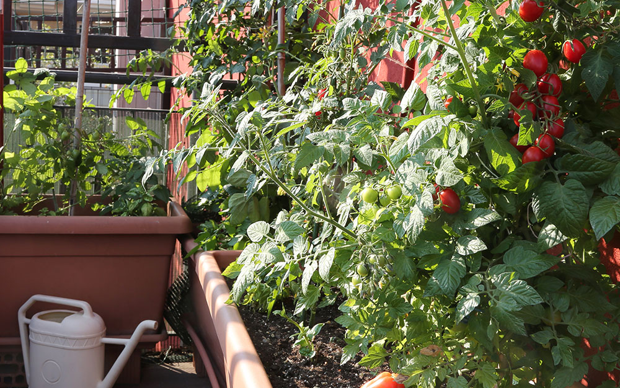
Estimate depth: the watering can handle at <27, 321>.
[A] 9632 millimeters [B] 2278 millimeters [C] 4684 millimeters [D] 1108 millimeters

B

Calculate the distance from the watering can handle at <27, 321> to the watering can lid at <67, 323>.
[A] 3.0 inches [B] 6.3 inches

B

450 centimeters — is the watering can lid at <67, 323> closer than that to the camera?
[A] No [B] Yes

B

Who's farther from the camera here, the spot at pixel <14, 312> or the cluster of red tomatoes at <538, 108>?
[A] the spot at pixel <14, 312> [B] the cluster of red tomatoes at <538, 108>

A

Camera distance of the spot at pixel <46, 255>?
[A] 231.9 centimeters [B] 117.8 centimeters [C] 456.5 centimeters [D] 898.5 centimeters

A

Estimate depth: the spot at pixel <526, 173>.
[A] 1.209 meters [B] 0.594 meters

A

